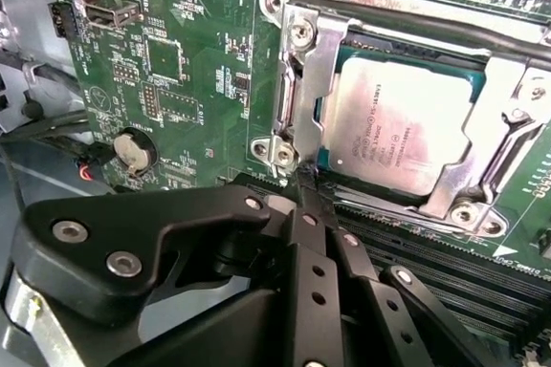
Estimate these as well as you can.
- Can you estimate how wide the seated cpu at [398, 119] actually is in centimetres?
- 4.6cm.
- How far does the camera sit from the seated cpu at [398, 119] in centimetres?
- 12.0cm.
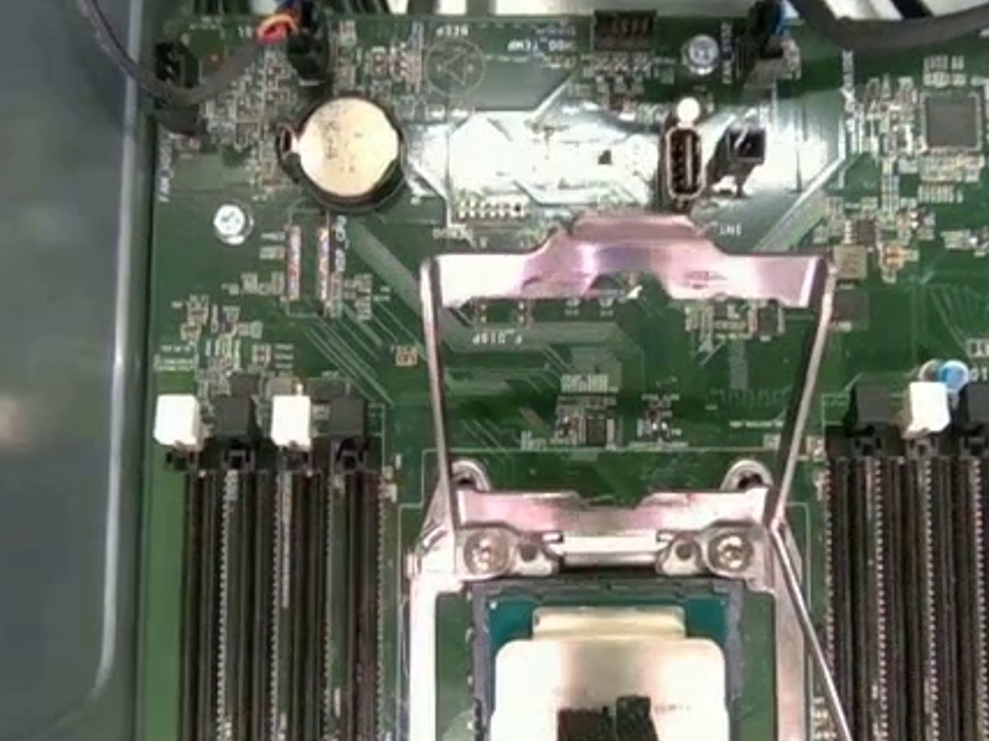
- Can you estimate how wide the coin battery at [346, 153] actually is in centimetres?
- 2.1cm.
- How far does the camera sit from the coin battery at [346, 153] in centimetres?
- 18.0cm.
